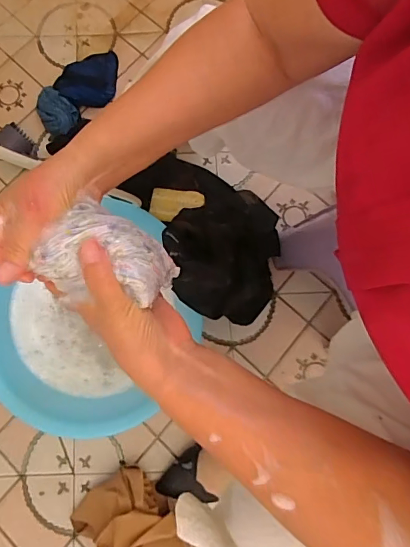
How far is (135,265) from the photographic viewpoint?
311 millimetres

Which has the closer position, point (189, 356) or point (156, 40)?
point (189, 356)

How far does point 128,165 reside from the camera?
347mm

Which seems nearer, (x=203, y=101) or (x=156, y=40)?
(x=203, y=101)

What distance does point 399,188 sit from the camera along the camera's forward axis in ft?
0.882

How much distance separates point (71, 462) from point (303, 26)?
76.9 centimetres

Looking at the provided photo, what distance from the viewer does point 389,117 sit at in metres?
0.261

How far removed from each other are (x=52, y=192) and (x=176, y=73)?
0.144 m

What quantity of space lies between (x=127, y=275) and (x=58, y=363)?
513mm

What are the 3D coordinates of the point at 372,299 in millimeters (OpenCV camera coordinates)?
(104, 11, 295)

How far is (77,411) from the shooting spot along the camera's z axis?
2.270ft

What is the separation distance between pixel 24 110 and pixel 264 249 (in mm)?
575

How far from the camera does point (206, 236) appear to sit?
0.717 metres

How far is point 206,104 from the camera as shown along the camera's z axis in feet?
1.117

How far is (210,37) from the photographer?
32.2 cm

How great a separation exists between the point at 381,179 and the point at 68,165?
0.225 meters

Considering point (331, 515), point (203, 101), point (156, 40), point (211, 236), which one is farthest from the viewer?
point (156, 40)

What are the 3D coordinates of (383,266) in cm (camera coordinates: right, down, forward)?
(10.8, -1.0, 28.3)

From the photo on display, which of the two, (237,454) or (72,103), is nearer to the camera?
(237,454)

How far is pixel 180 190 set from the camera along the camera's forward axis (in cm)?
79.8

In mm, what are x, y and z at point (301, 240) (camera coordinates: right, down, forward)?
(163, -69, 773)

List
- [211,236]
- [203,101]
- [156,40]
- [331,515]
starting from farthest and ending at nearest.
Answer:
1. [156,40]
2. [211,236]
3. [203,101]
4. [331,515]

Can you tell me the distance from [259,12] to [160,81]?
0.309ft
